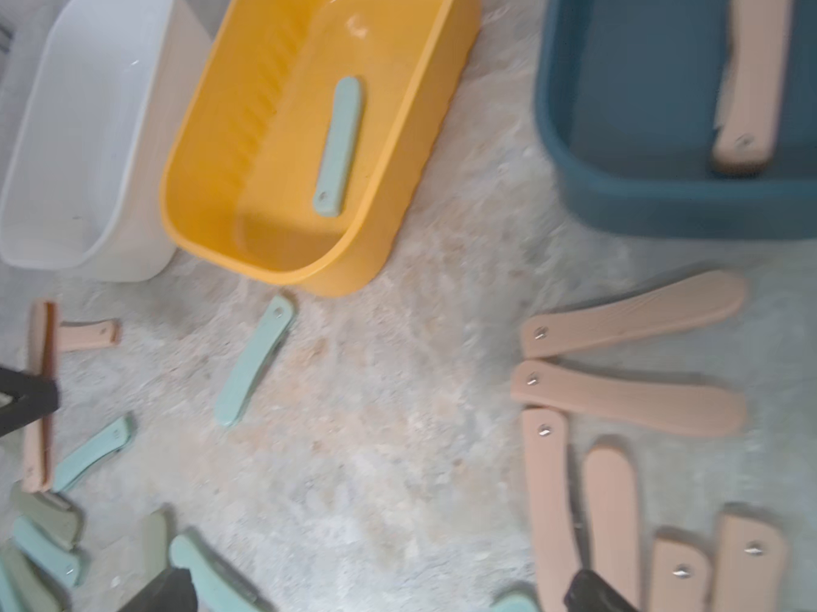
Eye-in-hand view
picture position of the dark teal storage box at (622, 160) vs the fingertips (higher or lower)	higher
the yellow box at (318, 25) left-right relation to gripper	left
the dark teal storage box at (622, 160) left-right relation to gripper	right
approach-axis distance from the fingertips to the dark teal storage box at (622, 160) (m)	0.187
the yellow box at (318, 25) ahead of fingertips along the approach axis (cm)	34.4
